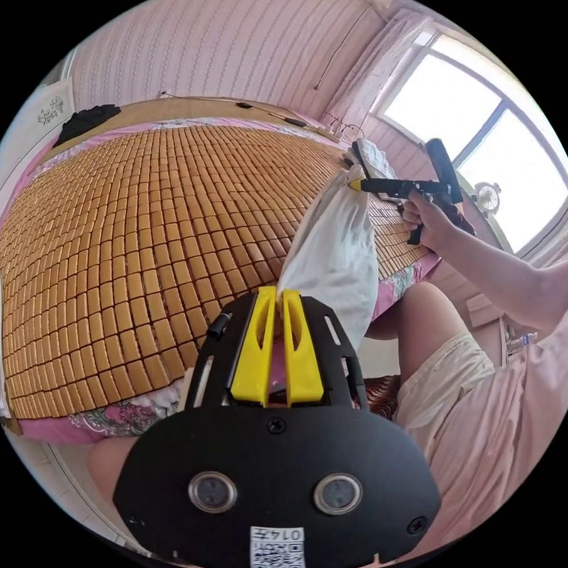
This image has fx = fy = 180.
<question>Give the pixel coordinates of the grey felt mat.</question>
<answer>no grey felt mat in this image</answer>
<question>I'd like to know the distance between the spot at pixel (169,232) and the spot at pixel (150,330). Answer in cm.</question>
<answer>16.2</answer>
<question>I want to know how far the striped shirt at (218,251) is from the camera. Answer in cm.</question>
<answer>no striped shirt visible</answer>
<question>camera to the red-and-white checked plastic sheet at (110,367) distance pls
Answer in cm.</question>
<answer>red-and-white checked plastic sheet not found</answer>
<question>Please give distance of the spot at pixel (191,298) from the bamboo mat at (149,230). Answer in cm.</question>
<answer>14.9</answer>
